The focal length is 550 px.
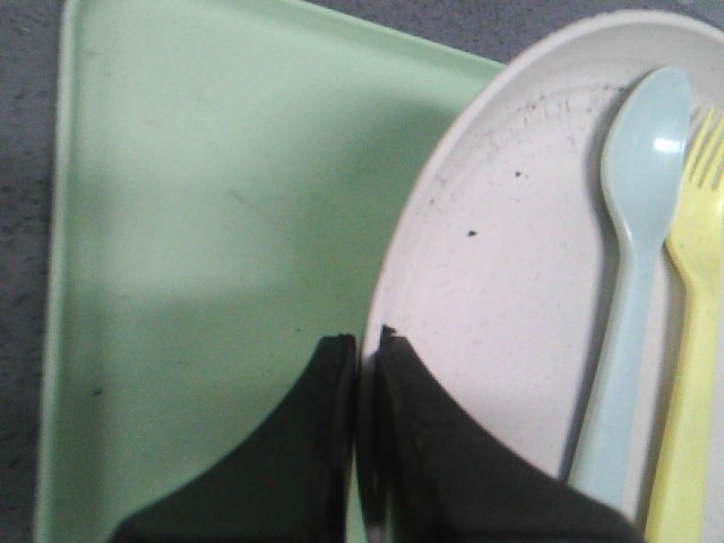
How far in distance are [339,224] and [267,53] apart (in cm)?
7.8

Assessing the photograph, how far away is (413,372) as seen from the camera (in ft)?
0.335

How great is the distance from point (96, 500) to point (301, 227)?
4.43 inches

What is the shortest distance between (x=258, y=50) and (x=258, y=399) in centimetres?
14.0

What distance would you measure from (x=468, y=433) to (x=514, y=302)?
9.3 centimetres

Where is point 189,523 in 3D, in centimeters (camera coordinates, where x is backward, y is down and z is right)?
(-5.7, 2.8, -1.8)

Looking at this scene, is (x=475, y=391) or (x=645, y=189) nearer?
(x=475, y=391)

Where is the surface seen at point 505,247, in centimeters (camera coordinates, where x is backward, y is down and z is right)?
(-16.5, 0.0, 4.2)

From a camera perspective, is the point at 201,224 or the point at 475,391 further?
the point at 201,224

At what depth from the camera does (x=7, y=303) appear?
16.0 centimetres

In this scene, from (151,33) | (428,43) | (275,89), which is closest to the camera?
(151,33)

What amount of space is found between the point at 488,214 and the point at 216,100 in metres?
0.117

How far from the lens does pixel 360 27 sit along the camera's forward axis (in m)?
0.257

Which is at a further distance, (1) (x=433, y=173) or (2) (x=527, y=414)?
(2) (x=527, y=414)

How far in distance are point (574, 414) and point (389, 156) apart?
5.28 inches

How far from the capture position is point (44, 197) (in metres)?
0.173

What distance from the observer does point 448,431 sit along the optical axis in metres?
0.080

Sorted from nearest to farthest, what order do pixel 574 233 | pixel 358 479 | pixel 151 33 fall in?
pixel 358 479 → pixel 574 233 → pixel 151 33

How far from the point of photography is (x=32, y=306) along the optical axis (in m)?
0.163

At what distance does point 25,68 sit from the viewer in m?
0.180

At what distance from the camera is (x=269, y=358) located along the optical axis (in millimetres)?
199

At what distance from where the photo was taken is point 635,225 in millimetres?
182

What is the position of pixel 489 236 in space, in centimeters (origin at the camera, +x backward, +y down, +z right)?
(-16.1, -0.3, 3.7)
